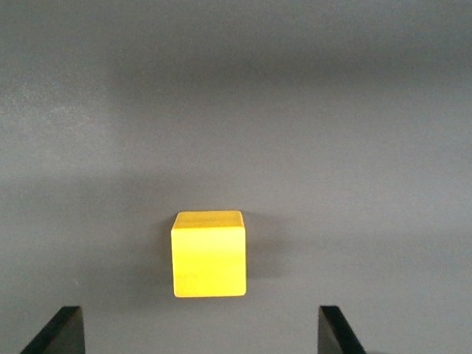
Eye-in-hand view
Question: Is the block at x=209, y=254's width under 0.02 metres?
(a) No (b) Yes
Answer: (a)

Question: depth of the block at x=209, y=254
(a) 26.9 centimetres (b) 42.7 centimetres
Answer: (a)

